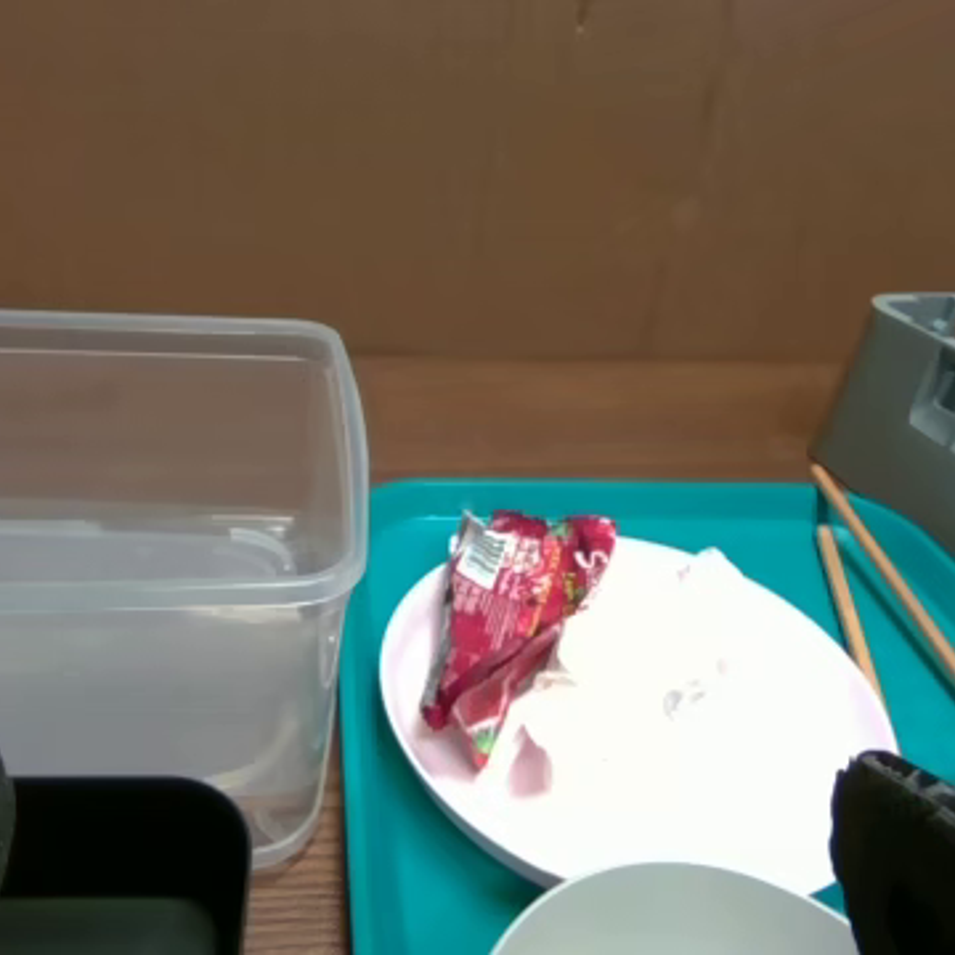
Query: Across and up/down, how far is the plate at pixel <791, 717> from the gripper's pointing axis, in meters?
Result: 0.141 m right, 0.154 m down
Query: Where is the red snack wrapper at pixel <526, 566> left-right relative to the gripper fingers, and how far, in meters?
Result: 0.041 m right
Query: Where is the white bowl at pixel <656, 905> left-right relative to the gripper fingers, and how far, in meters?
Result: 0.059 m right
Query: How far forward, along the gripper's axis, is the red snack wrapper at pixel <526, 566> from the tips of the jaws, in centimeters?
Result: 23.3 cm
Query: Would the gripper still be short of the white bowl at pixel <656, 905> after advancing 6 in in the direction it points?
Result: nope
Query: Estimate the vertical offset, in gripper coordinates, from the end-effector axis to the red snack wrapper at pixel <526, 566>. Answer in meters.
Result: 0.116 m down
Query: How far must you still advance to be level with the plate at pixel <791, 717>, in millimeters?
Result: 185 mm
